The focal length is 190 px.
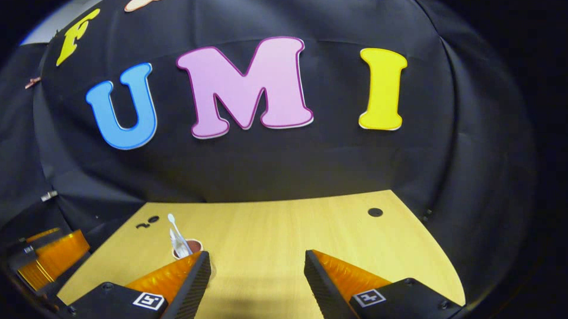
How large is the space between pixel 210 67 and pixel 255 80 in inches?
5.09

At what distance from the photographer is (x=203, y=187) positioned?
0.640 meters

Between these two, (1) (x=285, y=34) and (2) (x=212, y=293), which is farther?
(1) (x=285, y=34)

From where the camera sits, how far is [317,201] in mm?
679

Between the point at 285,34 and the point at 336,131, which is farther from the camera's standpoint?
the point at 336,131

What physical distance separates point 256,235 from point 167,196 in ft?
1.431

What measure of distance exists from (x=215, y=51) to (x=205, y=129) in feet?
0.852

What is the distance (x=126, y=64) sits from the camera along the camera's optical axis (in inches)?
14.25

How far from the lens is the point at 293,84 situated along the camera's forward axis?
0.483m

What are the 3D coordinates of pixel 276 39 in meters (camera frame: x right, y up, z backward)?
(-0.002, 0.366, -0.419)

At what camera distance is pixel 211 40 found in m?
0.394

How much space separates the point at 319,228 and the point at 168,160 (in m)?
0.547

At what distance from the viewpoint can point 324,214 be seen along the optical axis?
1.954 ft

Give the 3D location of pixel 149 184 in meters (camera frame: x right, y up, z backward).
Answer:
(-0.530, -0.106, -0.616)

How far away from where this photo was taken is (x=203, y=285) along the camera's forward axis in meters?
0.099

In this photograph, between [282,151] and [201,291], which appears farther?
[282,151]

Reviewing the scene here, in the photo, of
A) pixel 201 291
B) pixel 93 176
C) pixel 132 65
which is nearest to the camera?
pixel 201 291

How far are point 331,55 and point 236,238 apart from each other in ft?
2.168

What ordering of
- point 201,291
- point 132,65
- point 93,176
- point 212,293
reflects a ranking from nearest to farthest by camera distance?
point 201,291, point 212,293, point 132,65, point 93,176

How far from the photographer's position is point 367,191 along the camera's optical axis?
68.7cm

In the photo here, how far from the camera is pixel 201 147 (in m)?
0.545

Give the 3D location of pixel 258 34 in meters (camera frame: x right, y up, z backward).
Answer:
(-0.049, 0.385, -0.405)

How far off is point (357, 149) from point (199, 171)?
53.1 cm
